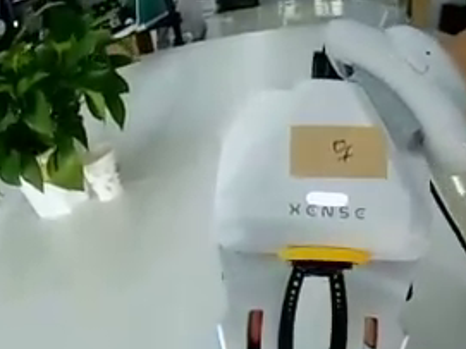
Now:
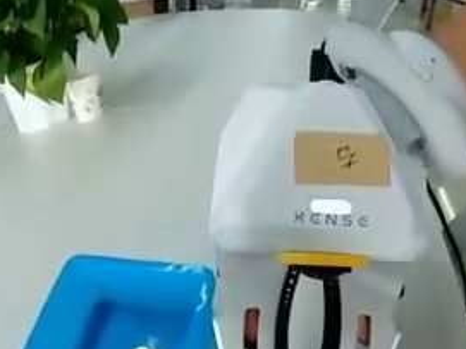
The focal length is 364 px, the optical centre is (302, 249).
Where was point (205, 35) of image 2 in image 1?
[202, 77]
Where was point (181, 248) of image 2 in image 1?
hidden
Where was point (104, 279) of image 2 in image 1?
out of view
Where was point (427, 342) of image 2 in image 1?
out of view
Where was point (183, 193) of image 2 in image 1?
hidden
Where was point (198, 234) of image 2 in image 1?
hidden
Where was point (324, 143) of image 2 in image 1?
moved
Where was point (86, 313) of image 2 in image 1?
out of view
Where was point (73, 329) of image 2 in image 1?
out of view
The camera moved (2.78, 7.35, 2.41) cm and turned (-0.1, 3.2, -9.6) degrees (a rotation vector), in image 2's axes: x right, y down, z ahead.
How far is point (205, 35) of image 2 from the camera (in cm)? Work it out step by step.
In image 1: (202, 77)
Lens distortion: too large to triangulate
Estimated depth: about 94.1 cm
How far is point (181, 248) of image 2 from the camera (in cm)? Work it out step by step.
In image 1: hidden, so can't triangulate
Estimated depth: about 32.4 cm
